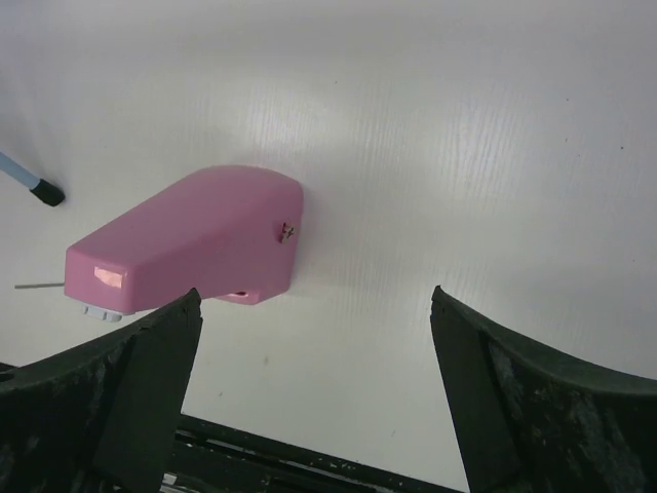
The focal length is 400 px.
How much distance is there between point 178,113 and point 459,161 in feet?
0.842

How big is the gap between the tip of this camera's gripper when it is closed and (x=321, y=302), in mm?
232

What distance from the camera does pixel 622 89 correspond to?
301 millimetres

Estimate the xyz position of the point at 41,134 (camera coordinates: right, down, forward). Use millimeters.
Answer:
(-294, -116, 403)

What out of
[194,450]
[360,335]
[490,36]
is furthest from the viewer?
[194,450]

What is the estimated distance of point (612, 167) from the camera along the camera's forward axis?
312 mm

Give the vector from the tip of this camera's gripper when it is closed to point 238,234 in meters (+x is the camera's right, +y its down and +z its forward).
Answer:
(-0.055, -0.029, 0.115)

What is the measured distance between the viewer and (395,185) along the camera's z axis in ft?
1.136

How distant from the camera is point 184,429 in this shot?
1.469 ft

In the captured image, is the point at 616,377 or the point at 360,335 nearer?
the point at 616,377

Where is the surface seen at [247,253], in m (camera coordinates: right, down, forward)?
(-0.058, 0.003, 0.283)

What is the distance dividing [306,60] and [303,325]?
0.781 feet

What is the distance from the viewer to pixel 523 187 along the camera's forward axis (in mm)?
327

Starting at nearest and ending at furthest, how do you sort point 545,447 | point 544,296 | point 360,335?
point 545,447
point 544,296
point 360,335

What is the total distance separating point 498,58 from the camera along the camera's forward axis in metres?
0.313

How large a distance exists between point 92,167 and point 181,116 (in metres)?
0.111

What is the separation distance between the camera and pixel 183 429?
17.65 inches

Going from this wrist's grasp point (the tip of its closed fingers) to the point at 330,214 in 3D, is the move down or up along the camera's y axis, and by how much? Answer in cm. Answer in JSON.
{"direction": "up", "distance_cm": 5.1}

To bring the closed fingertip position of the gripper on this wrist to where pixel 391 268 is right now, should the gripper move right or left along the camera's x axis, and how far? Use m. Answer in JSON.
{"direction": "right", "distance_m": 0.060}

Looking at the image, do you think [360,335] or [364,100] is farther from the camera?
[360,335]

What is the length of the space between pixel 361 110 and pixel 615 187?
21.2 centimetres

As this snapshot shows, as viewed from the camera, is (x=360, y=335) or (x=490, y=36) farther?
(x=360, y=335)

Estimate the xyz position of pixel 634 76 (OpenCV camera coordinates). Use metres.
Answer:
(0.227, -0.129, 0.298)

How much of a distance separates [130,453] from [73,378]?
0.031m

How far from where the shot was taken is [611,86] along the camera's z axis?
30.2cm

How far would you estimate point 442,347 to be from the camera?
0.134 m

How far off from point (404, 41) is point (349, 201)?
0.137 meters
